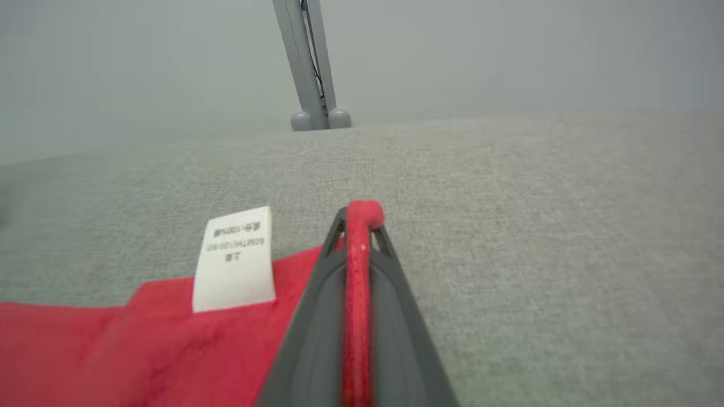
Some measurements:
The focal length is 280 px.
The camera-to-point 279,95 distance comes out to 48.2 cm.
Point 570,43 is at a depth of 39.6 cm.
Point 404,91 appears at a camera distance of 46.8 cm.
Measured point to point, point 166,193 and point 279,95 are 36.5 cm apart.
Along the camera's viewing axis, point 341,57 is 43.3 cm out.
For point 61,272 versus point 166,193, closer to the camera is point 61,272.
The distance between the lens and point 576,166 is 15.0 cm.
